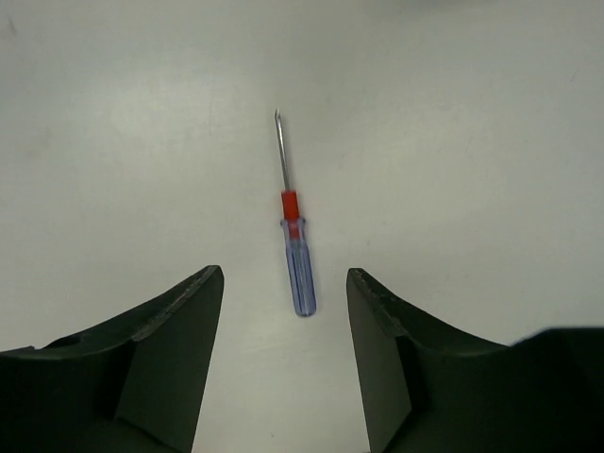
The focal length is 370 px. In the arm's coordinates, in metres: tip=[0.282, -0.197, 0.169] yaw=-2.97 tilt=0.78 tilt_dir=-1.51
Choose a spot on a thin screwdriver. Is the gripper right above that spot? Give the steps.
Thin screwdriver: pixel (296, 247)
Spot straight below the gripper: (271, 232)
Offset right in the image ≈ 0.019 m
Offset up in the image ≈ -0.010 m
Image right, in the arm's axes = (cos(yaw), sin(yaw)) = (cos(-2.97), sin(-2.97)) = (-0.985, -0.171)
Image up, in the arm's axes = (-sin(yaw), cos(yaw)) = (0.171, -0.985)
Move = offset right × image right + offset up × image up = 0.019 × (-0.985, -0.171) + (-0.010) × (0.171, -0.985) = (-0.020, 0.007) m
New position = tip + move = (0.282, -0.197) + (-0.020, 0.007) = (0.262, -0.190) m
Distance to move = √((-0.020)² + 0.007²) = 0.021 m
Lined up (within 0.02 m)? 0.021 ≥ 0.02, so no
